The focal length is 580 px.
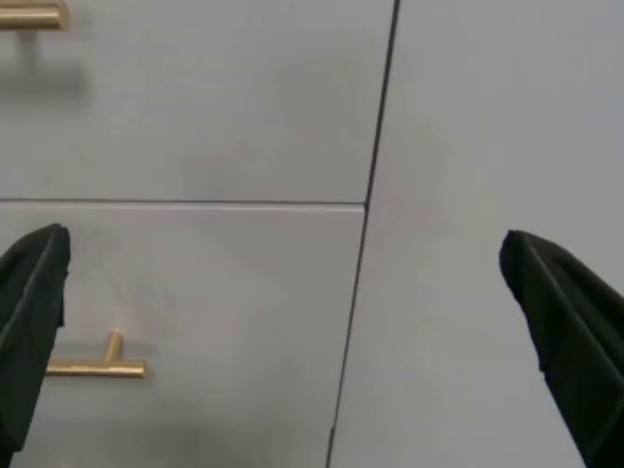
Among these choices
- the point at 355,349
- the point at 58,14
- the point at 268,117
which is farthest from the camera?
the point at 355,349

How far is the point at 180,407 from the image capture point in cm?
45.4

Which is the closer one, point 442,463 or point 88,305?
point 88,305

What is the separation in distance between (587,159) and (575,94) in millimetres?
43

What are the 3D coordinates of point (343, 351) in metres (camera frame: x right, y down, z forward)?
(0.021, 0.084, 0.419)

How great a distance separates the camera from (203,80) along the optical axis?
0.874 ft

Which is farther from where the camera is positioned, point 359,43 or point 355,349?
point 355,349

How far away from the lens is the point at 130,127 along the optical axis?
27.9 centimetres

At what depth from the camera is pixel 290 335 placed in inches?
15.73

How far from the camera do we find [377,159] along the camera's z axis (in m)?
0.309

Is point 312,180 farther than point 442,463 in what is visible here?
No

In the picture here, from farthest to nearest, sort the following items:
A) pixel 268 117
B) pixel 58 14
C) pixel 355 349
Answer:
pixel 355 349 > pixel 268 117 > pixel 58 14

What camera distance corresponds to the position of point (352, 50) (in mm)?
266

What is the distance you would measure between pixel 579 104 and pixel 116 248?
0.833 feet

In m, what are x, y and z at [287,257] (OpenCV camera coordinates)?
(-0.016, 0.014, 0.348)

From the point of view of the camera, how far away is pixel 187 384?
17.00 inches

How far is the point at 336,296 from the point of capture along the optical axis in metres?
0.376

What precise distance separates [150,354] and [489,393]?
270 millimetres

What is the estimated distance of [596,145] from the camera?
12.42 inches

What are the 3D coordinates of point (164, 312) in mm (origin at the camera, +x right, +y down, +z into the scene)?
(-98, 51, 372)

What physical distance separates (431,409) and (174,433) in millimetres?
218

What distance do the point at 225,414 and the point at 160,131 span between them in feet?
0.895

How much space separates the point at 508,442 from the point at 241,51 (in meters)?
0.443
